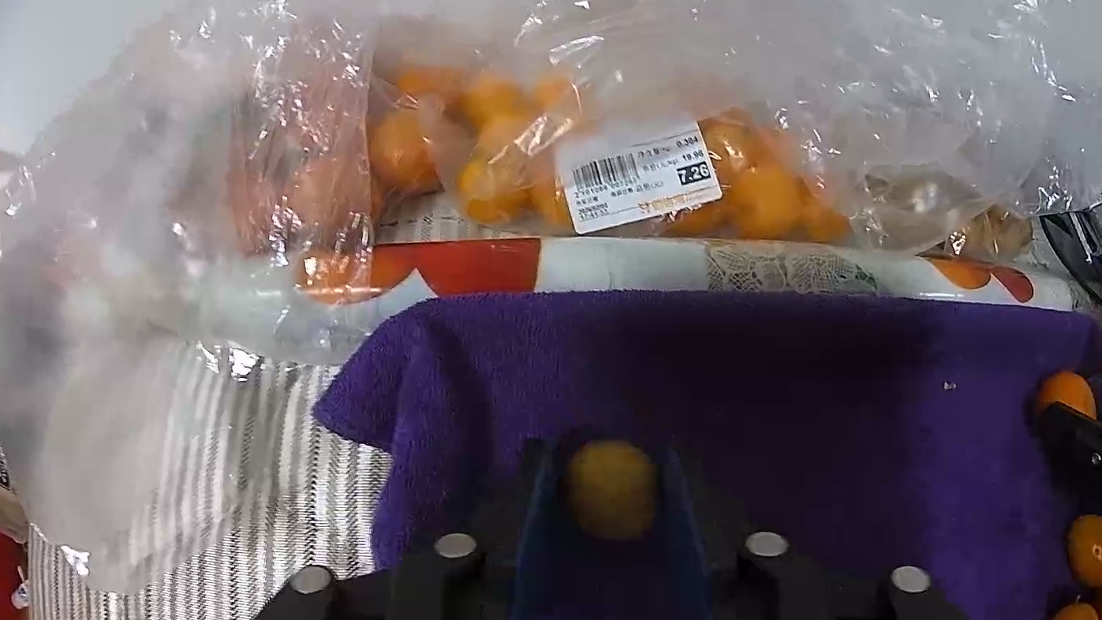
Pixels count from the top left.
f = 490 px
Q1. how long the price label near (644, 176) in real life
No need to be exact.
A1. Around 0.06 metres

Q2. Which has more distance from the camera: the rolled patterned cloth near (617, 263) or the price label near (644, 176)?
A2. The price label

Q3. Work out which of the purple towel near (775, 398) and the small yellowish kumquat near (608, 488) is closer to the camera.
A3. The small yellowish kumquat

